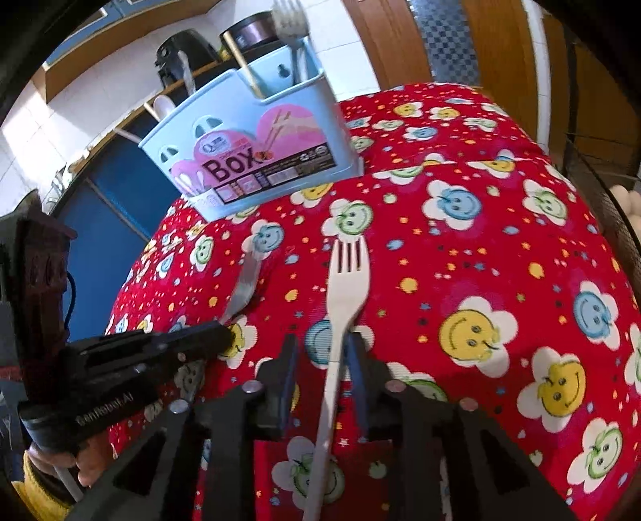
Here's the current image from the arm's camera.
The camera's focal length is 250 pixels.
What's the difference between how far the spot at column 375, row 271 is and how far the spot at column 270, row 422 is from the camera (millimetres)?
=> 71 mm
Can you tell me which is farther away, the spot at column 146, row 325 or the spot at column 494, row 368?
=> The spot at column 146, row 325
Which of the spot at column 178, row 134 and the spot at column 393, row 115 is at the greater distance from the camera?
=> The spot at column 393, row 115
